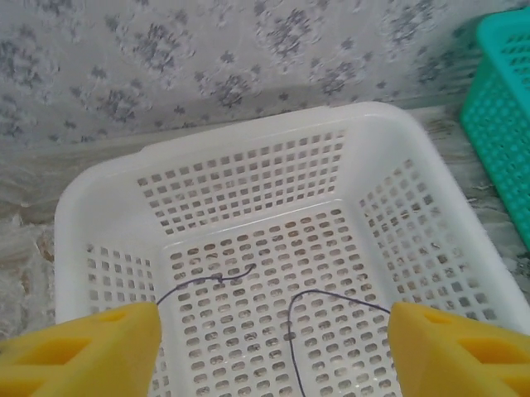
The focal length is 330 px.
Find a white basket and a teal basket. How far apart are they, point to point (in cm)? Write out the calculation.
White basket: at (339, 198), depth ≈ 32.3 cm
Teal basket: at (495, 112), depth ≈ 29.9 cm
Difference across the image ≈ 16.2 cm
Depth difference = 32.3 − 29.9 = 2.4 cm
Straight-line distance = √(difference across the image² + depth difference²) = √(16.2² + 2.4²) = 16.4 cm
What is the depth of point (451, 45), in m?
0.34
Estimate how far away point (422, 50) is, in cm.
33.5
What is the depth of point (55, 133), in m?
0.35
